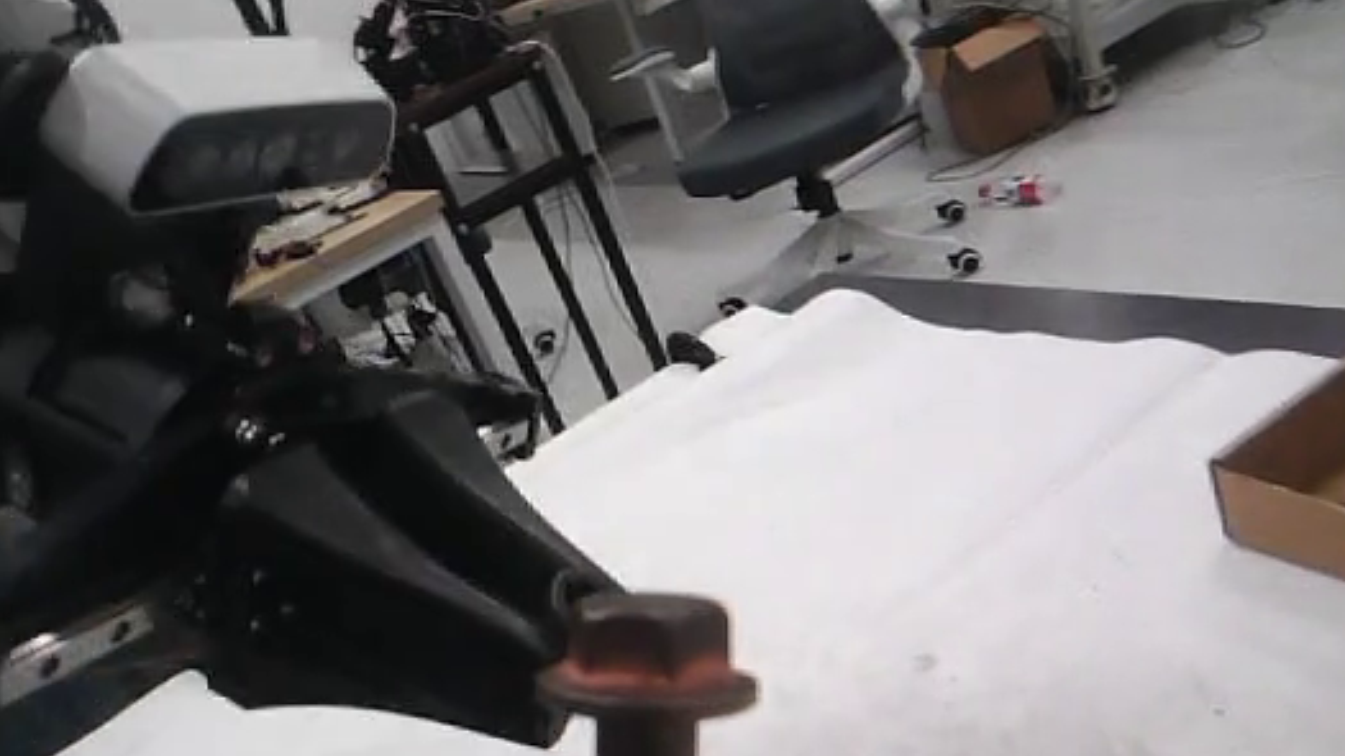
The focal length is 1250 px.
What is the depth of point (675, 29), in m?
3.126
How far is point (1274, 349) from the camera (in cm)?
66.0
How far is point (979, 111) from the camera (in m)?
3.446
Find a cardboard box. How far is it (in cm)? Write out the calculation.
Location: (990, 78)
Opposite edges: (940, 95), (1049, 77)
Apparent size = √((1049 - 940)² + (95 - 77)²) = 110 px
True size ≈ 29.0 cm
Distance = focal length · true size / apparent size = 1250 · 29.0 / 110 = 329.5 cm
